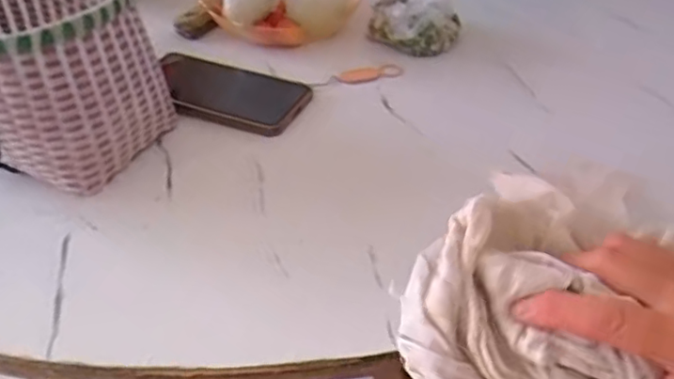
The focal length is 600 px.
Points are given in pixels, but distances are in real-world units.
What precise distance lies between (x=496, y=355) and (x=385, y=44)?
0.399 metres

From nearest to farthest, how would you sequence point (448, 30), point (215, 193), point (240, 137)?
point (215, 193)
point (240, 137)
point (448, 30)

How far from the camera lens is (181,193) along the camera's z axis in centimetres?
45.8

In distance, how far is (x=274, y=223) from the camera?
43.0cm

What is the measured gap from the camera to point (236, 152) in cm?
49.7

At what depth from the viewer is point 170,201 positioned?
451 mm

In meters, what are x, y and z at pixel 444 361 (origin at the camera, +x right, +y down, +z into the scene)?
(0.054, 0.086, 0.310)

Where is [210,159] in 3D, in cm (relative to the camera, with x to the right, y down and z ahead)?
(-10.2, -2.5, 49.0)

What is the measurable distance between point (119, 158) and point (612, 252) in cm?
35.5

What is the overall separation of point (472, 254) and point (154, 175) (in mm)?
270

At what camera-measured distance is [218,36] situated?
644 millimetres

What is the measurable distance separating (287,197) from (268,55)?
225mm

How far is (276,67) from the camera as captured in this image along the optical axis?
60.6 cm

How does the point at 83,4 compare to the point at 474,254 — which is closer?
the point at 474,254

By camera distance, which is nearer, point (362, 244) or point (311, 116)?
point (362, 244)

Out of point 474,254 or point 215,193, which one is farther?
point 215,193

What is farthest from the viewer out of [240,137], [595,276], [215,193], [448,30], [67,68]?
[448,30]

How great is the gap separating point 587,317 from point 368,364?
0.121 metres

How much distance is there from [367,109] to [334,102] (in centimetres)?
3.2

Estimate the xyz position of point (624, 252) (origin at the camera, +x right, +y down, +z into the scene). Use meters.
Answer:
(0.159, 0.034, 0.330)

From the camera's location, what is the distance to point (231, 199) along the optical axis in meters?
0.449

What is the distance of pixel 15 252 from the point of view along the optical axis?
1.365 ft

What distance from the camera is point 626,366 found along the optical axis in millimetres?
298
